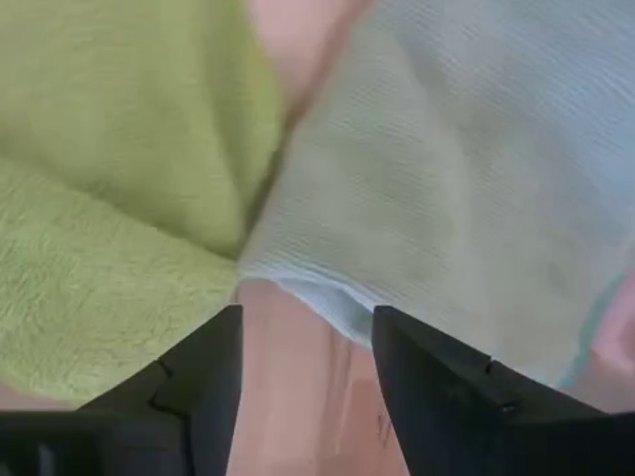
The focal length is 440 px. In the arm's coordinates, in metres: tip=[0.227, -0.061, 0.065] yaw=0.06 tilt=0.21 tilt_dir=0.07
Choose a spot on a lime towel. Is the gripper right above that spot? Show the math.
Lime towel: at (35, 203)
Spot straight below the gripper: (255, 226)
Offset right in the image ~ -0.078 m
Offset up in the image ~ 0.016 m
Image right, in the arm's axes = (cos(yaw), sin(yaw)) = (cos(0.06), sin(0.06)) = (0.998, 0.060)
Image up, in the arm's axes = (-sin(yaw), cos(yaw)) = (-0.060, 0.998)
Move = offset right * image right + offset up * image up = -0.078 * (0.998, 0.060) + 0.016 * (-0.060, 0.998) = (-0.079, 0.011) m
Goal = tip + move = (0.227, -0.061) + (-0.079, 0.011) = (0.148, -0.050) m
Distance to move = sqrt((-0.079)**2 + 0.011**2) = 0.080 m
Lined up (within 0.02 m)? 0.080 >= 0.02, so no
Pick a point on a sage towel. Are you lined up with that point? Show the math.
Sage towel: at (482, 176)
Spot straight below the gripper: (255, 226)
Offset right in the image ~ 0.108 m
Offset up in the image ~ 0.015 m
Image right, in the arm's axes = (cos(yaw), sin(yaw)) = (cos(0.06), sin(0.06)) = (0.998, 0.060)
Image up, in the arm's axes = (-sin(yaw), cos(yaw)) = (-0.060, 0.998)
Move = offset right * image right + offset up * image up = 0.108 * (0.998, 0.060) + 0.015 * (-0.060, 0.998) = (0.107, 0.021) m
Goal = tip + move = (0.227, -0.061) + (0.107, 0.021) = (0.334, -0.040) m
Distance to move = sqrt(0.107**2 + 0.021**2) = 0.109 m
Lined up (within 0.02 m)? 0.109 >= 0.02, so no
